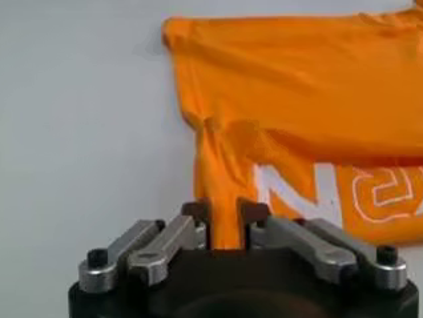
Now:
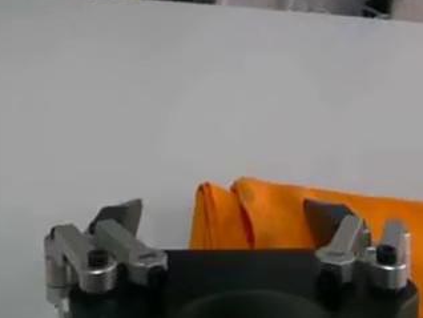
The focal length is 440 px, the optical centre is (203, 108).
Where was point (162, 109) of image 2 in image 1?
[163, 54]
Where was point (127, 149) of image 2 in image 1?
[138, 85]
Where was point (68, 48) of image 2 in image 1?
[78, 17]
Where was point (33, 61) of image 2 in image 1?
[52, 30]
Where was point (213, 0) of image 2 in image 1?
out of view
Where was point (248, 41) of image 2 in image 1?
out of view
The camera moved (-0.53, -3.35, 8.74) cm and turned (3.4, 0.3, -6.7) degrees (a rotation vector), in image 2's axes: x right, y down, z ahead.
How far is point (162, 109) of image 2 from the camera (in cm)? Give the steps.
In image 1: (163, 54)
Lens distortion: small
Without the rotation = (163, 54) rotated by (-3.4, -0.3, 6.7) degrees = (166, 76)
Shift in y = 76 - 109 = -33 px
Pixels from centre = 76 - 108 = -32 px
Depth = (focal length * move down - pixels from centre * move ahead) / shift = (440 * (-3.35) - (-32) * 8.74) / (-33) = (-1474 - (-279.68)) / (-33) = -1194.32 / (-33) = 36.2 cm
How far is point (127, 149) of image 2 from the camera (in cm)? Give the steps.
In image 1: (138, 85)
Lens distortion: small
Without the rotation = (138, 85) rotated by (-3.4, -0.3, 6.7) degrees = (137, 104)
Shift in y = 104 - 149 = -45 px
Pixels from centre = 104 - 108 = -4 px
Depth = (focal length * move down - pixels from centre * move ahead) / shift = (440 * (-3.35) - (-4) * 8.74) / (-45) = (-1474 - (-34.96)) / (-45) = -1439.04 / (-45) = 32.0 cm
